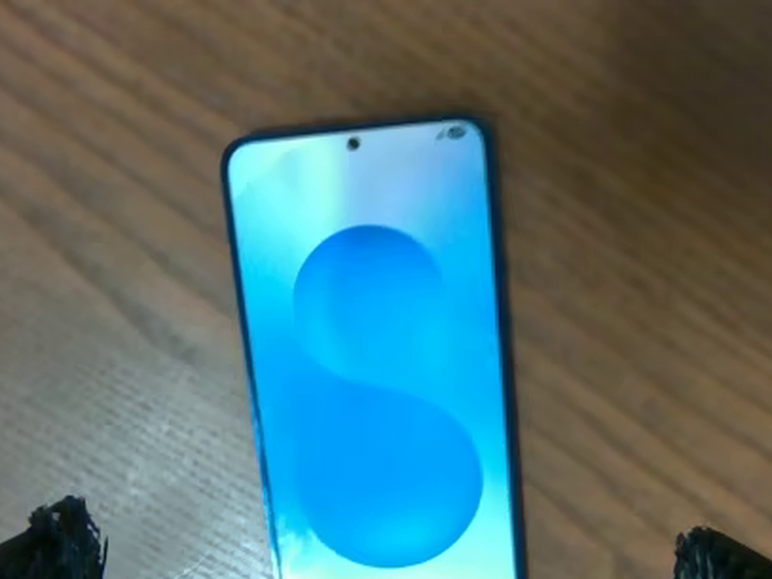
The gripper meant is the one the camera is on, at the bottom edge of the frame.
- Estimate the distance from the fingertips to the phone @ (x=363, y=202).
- 0.103 metres away.
